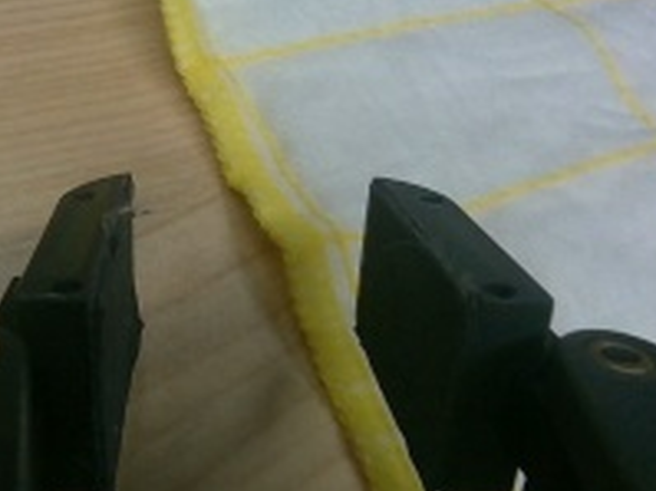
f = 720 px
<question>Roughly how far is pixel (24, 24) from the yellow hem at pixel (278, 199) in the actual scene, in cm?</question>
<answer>~6.4 cm</answer>
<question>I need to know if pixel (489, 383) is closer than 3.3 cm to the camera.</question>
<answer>no</answer>
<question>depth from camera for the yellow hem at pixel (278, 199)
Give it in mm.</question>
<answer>~133 mm</answer>
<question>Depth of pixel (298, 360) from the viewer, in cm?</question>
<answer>~12.0 cm</answer>
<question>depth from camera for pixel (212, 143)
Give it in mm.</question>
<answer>~135 mm</answer>
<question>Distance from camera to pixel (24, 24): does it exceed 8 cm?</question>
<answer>yes</answer>
